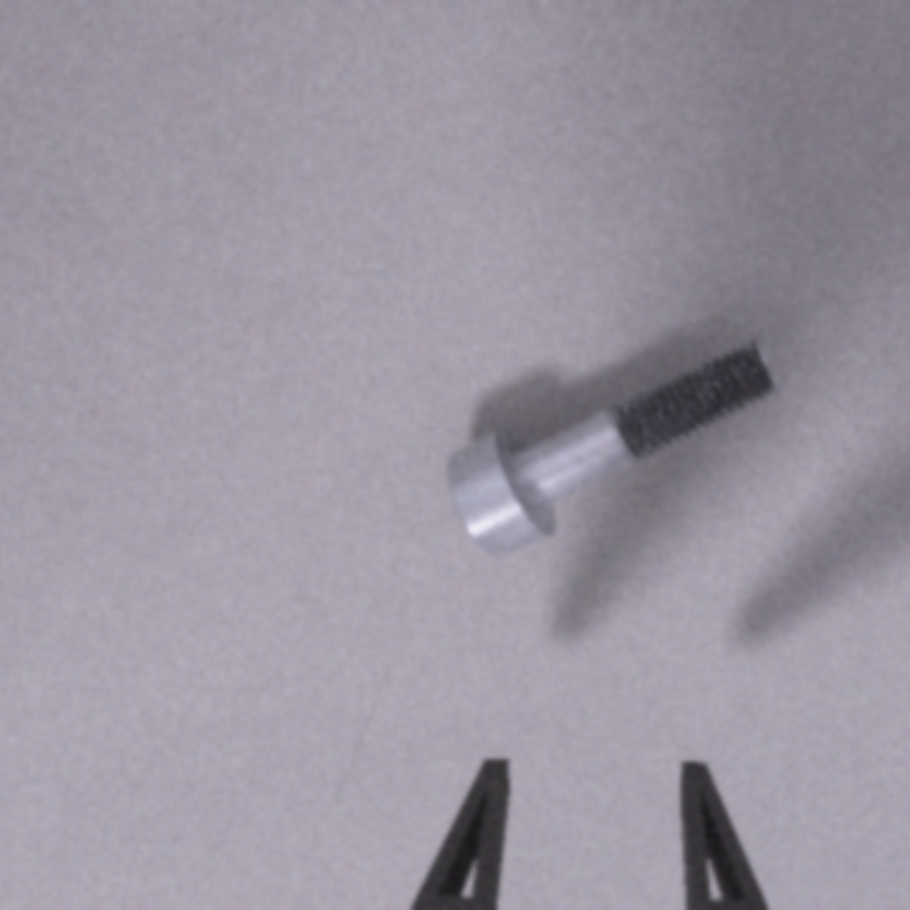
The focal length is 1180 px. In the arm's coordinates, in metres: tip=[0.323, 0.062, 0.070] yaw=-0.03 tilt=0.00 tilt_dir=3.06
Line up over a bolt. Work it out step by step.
Bolt: at (595, 448)
Going straight down, the gripper lands at: (598, 691)
Error right in the picture ≈ -0.001 m
Error up in the picture ≈ 0.045 m
Picture right, in the arm's axes = (cos(yaw), sin(yaw)) = (cos(-0.03), sin(-0.03)) = (1.000, -0.030)
Picture up, in the arm's axes = (-sin(yaw), cos(yaw)) = (0.030, 1.000)
Move = error right × picture right + error up × picture up = -0.001 × (1.000, -0.030) + 0.045 × (0.030, 1.000) = (0.000, 0.045) m
Target = tip + move = (0.323, 0.062) + (0.000, 0.045) = (0.323, 0.107) m
Length of the move = √(0.000² + 0.045²) = 0.045 m
Lined up already (within 0.02 m)? 0.045 ≥ 0.02, so no
